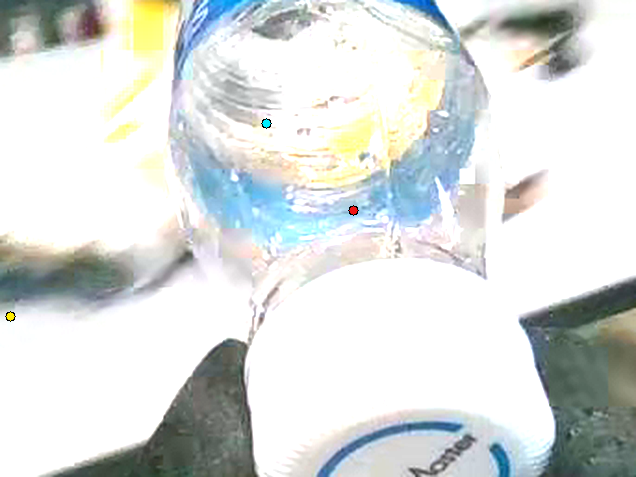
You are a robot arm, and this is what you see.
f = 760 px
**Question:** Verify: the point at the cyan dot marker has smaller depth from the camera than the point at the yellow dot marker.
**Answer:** yes

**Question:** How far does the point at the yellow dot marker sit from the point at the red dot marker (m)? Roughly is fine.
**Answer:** 0.28 metres

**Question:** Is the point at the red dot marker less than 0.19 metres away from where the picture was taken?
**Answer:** yes

